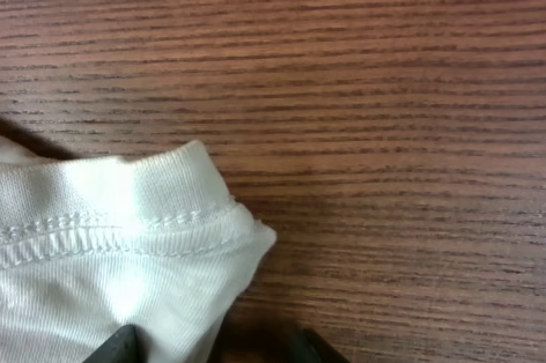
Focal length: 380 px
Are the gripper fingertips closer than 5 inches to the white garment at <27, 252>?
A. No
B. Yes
B
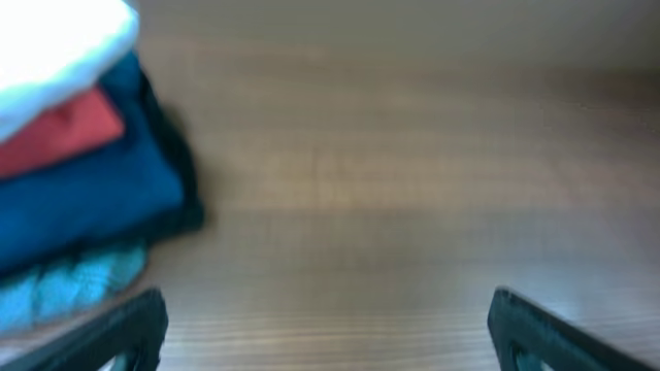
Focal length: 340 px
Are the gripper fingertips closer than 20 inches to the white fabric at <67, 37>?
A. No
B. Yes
B
